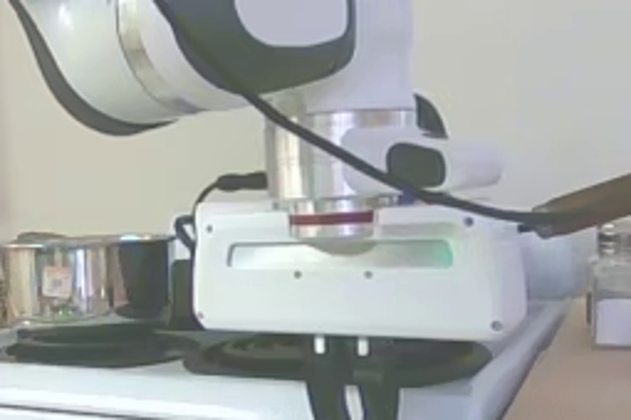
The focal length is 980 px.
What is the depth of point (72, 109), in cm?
56.6
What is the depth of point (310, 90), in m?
0.515
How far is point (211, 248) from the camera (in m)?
0.603
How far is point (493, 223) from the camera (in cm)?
49.6
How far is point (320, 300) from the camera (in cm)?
56.3
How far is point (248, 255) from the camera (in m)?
0.592
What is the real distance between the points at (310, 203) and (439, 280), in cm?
8.2
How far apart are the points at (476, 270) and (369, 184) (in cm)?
7.1
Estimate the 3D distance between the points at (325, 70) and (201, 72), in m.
0.068
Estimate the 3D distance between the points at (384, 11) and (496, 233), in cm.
13.2
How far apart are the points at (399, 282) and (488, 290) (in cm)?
4.9
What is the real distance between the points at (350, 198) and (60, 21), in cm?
18.6
